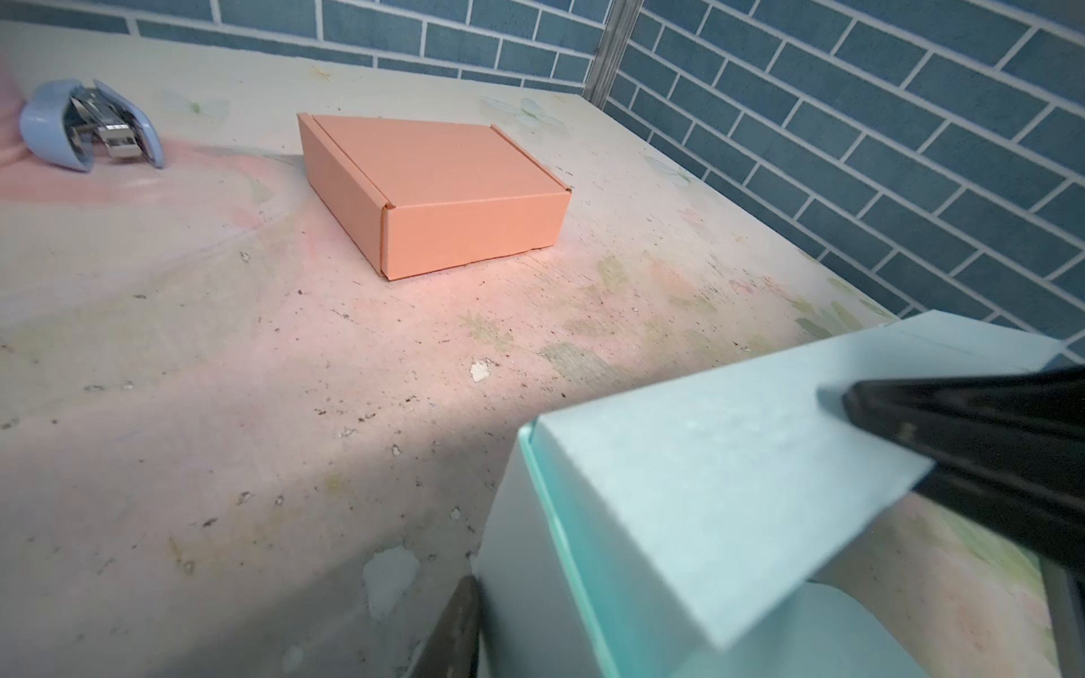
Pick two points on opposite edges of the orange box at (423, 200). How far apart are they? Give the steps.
True size ≈ 17.0 cm
Edges: (318, 194), (565, 210)
Size in the image = √((565 − 318)² + (210 − 194)²) = 248 px
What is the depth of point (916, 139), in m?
0.473
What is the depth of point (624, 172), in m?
0.495
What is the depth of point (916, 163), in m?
0.480
